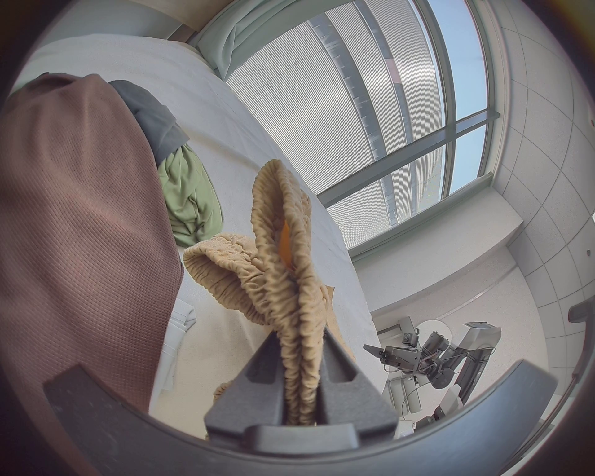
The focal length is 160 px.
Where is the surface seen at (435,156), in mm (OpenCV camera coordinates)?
(1533, -902, 1306)

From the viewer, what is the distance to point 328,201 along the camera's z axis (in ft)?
5.022

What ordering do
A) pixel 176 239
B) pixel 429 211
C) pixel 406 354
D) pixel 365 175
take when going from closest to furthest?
pixel 176 239 < pixel 406 354 < pixel 365 175 < pixel 429 211

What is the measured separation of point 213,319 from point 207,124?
1.362ft

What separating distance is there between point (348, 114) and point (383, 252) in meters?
1.763

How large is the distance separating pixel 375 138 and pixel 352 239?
1271mm

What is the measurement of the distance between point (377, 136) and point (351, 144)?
0.844 ft

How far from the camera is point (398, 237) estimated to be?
79.50 inches

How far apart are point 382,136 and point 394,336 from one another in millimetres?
2664

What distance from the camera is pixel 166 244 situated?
0.133 meters

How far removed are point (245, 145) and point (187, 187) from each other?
38.9 centimetres

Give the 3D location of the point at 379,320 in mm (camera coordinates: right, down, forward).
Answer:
(1298, 1298, 2197)

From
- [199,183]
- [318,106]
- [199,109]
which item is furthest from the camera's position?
[318,106]

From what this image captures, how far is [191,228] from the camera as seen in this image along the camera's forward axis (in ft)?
0.560

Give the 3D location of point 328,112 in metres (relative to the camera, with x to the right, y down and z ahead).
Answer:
(0.220, -0.901, 0.958)

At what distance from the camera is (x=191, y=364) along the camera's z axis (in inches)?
4.46

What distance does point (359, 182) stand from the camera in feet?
4.664

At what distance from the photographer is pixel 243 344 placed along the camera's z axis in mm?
176

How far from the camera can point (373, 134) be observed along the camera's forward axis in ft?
3.728

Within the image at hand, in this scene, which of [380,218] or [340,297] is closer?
[340,297]

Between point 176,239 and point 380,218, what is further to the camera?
point 380,218

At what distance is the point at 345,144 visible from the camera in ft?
3.909

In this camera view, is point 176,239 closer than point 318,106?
Yes
